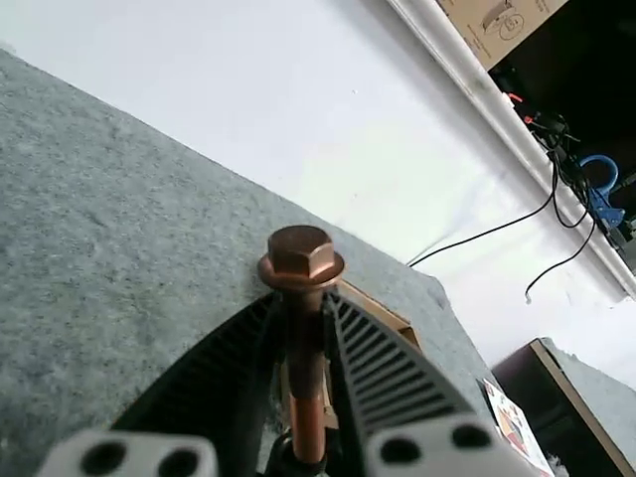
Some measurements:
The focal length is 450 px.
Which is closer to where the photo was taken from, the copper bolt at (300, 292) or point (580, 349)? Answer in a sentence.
Comparing the copper bolt at (300, 292) and point (580, 349), the smaller distance from the camera belongs to the copper bolt at (300, 292).

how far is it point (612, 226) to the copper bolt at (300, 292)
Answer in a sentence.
From point (612, 226) to the copper bolt at (300, 292) it is 0.898 meters.

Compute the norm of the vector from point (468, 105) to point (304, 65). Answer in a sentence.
The real-world distance between point (468, 105) and point (304, 65) is approximately 0.237 meters.

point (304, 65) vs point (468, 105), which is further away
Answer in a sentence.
Measured from the camera, the farther of point (304, 65) and point (468, 105) is point (468, 105).

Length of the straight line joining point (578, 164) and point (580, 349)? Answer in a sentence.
A string stretched from point (578, 164) to point (580, 349) would measure 0.732 meters.

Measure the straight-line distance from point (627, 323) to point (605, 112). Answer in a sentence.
The real-world distance between point (627, 323) and point (605, 112) is approximately 0.694 meters.

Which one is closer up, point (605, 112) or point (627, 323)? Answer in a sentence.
Depth-wise, of point (605, 112) and point (627, 323), the nearer is point (605, 112).

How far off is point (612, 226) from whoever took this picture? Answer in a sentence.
The range from the camera to point (612, 226) is 0.823 meters.

